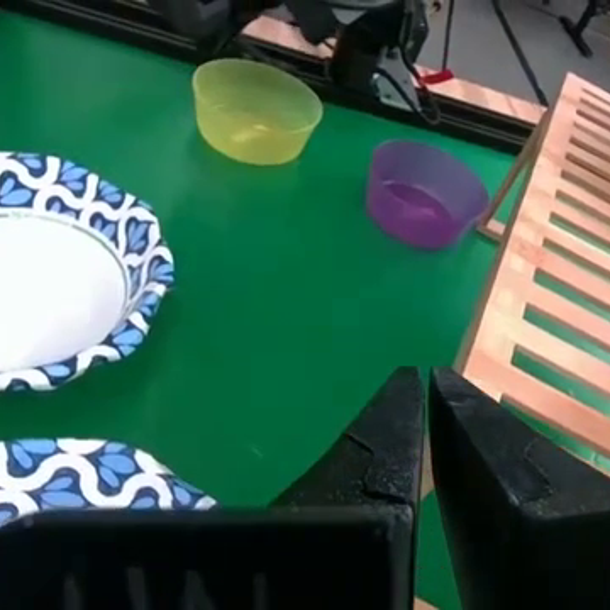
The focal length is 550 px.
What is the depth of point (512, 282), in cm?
23.5
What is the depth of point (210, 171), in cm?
48.6
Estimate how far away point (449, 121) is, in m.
0.682
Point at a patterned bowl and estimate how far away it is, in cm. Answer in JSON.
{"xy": [7, 255], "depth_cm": 34.8}
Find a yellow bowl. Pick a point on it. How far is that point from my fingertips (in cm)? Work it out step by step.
Where the fingertips would meet: pixel (439, 401), depth ~ 10.9 cm
Yellow bowl: pixel (260, 133), depth ~ 49.6 cm
Forward = object depth - fingertip depth = 49.6 - 10.9 = 38.7 cm
Right of the fingertips ~ -12.3 cm
Down from the fingertips ~ -17.5 cm
Total distance = sqrt(forward**2 + right**2 + down**2) = sqrt(38.7**2 + (-12.3)**2 + (-17.5)**2) = 44.2 cm
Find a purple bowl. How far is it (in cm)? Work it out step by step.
Pixel: (426, 192)
Opposite edges: (372, 170), (473, 221)
Span in the image = sqrt((473 - 372)**2 + (221 - 170)**2) = 113 px
Real span ~ 11.0 cm
Depth = focal length * real span / span in the image = 550 * 11.0 / 113 = 53.5 cm
